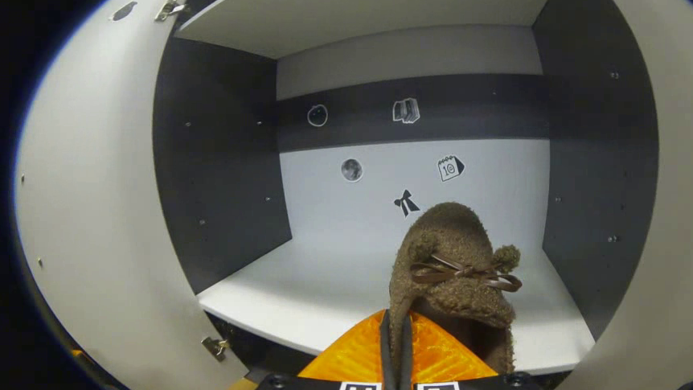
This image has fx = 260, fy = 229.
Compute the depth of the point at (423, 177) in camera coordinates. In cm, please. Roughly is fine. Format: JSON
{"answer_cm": 39}
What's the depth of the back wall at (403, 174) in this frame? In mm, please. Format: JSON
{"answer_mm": 407}
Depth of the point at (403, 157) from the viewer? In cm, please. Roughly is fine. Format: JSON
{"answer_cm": 40}
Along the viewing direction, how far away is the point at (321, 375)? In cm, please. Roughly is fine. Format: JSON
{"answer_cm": 7}
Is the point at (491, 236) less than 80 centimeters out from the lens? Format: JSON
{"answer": true}
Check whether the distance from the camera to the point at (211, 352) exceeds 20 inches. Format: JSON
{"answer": false}
